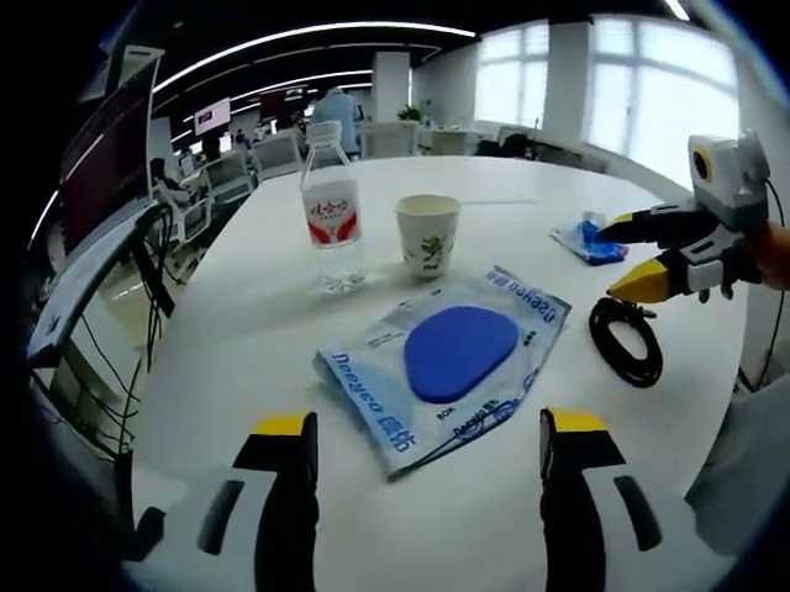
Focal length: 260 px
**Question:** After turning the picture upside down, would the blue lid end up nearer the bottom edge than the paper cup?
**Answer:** no

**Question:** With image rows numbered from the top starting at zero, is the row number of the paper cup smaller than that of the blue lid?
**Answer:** yes

